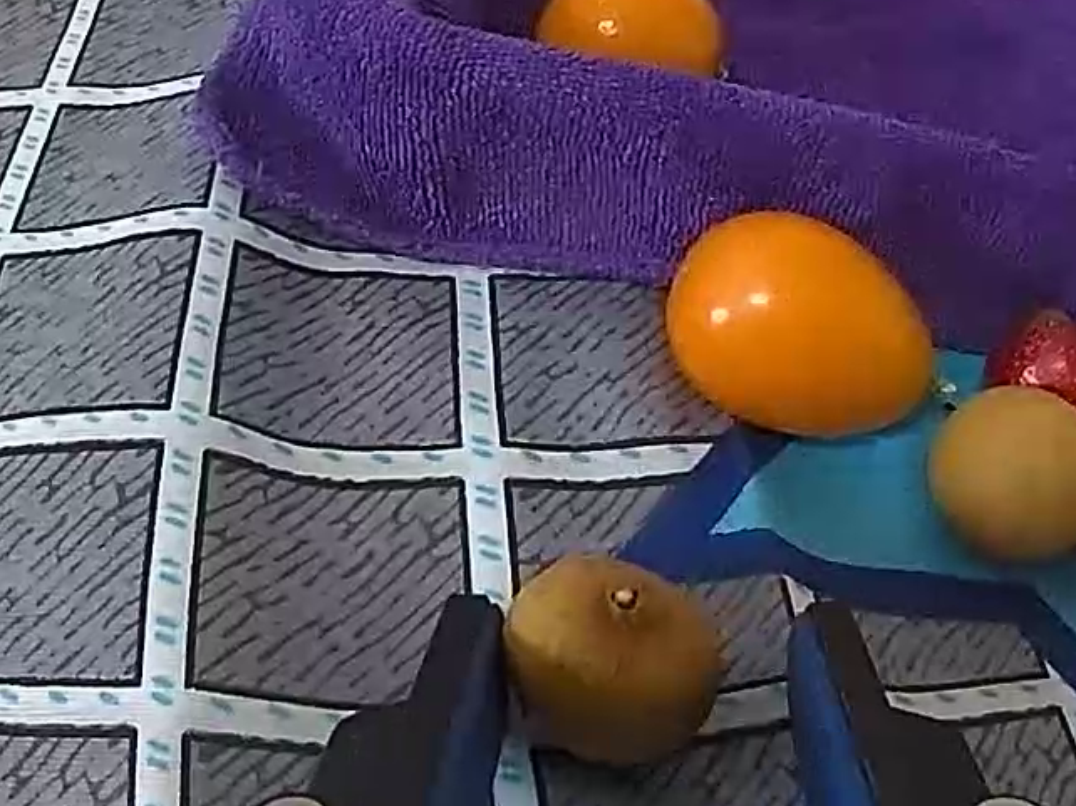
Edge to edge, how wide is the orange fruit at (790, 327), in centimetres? 4.1 centimetres.
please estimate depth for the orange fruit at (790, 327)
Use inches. 5.6 inches.
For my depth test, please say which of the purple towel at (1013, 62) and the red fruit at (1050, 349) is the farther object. The purple towel.
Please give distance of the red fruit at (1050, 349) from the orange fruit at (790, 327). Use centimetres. 4.7 centimetres.
